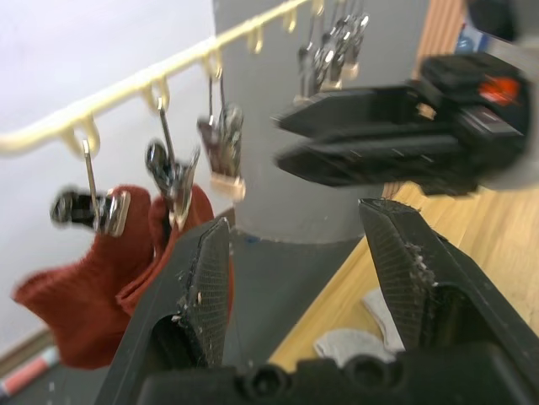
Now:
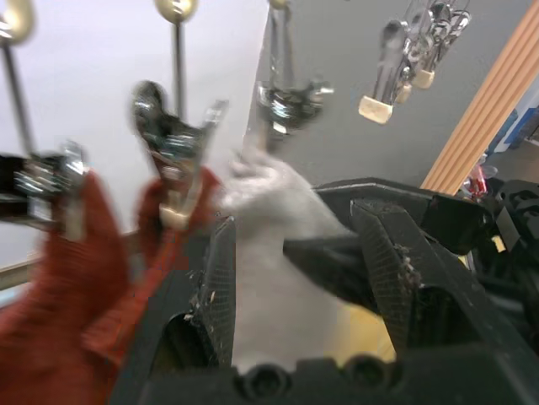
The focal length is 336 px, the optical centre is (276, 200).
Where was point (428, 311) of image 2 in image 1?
on the gripper
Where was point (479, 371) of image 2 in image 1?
on the gripper
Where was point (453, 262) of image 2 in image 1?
on the gripper
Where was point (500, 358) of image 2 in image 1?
on the gripper
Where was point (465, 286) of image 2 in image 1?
on the gripper
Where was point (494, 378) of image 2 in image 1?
on the gripper
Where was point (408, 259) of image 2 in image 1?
on the gripper
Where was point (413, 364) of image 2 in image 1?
on the gripper
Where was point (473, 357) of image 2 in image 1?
on the gripper
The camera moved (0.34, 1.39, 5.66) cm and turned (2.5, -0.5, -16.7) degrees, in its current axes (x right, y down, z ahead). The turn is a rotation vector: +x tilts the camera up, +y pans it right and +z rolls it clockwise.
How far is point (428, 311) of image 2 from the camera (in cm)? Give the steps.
In image 1: it moves with the camera, so can't triangulate
Depth: about 6.8 cm
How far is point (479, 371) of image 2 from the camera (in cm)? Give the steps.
In image 1: it moves with the camera, so can't triangulate
Depth: about 5.2 cm
